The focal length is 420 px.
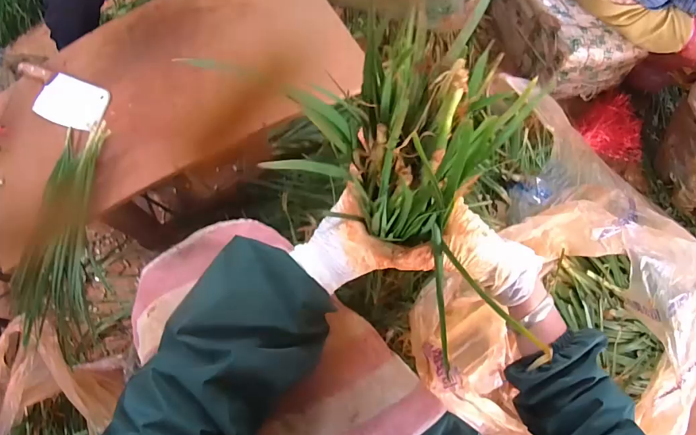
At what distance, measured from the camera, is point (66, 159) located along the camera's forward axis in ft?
1.736

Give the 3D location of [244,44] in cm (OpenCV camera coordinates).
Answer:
(-16.3, -27.5, 60.5)

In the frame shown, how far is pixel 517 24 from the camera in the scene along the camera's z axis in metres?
0.998

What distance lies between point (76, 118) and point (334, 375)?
568 mm

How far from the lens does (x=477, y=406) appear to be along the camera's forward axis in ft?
1.752

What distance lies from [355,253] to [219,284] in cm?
13.1

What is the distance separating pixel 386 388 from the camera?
431 mm

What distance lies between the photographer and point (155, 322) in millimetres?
411

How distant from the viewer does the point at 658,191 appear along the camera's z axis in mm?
956

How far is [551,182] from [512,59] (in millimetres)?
552

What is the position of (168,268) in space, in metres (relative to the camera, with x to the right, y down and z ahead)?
(-0.206, 0.058, 0.444)

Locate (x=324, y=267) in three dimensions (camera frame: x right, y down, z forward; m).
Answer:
(-0.022, 0.047, 0.388)

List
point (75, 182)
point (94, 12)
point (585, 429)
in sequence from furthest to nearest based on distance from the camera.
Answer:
point (94, 12) → point (75, 182) → point (585, 429)

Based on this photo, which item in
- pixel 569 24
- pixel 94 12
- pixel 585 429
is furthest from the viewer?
pixel 569 24

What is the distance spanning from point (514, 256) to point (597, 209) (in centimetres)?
20.2

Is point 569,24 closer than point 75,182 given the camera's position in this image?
No

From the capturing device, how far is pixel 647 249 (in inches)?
17.41

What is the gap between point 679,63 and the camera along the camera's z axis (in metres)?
0.815

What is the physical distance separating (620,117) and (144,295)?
1232 mm

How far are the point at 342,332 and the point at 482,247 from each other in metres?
0.182

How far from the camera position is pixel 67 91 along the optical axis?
585 millimetres

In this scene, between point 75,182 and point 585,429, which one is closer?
point 585,429
